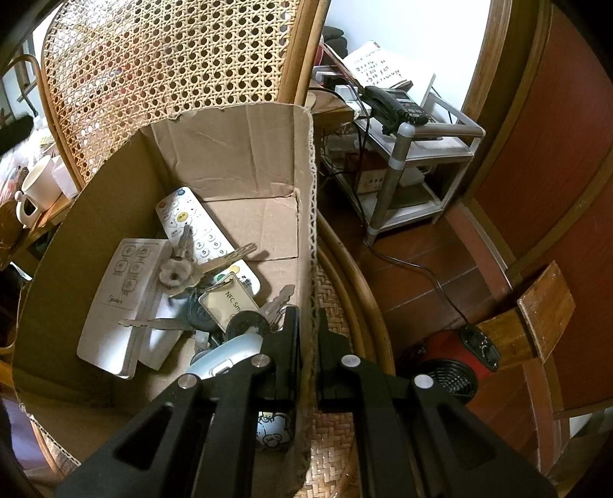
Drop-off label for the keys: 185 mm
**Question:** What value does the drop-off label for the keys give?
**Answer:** The drop-off label for the keys gives 185 mm.

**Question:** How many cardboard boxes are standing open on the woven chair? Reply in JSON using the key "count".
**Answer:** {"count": 1}

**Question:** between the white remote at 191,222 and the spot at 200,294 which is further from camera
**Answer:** white remote at 191,222

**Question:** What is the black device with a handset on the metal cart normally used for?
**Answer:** Making phone calls

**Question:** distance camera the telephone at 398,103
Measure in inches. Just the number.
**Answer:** 17.3

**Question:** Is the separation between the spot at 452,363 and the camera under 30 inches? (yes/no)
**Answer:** yes

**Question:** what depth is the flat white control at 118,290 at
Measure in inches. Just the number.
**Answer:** 5.1

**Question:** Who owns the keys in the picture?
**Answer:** Can't tell from the photo

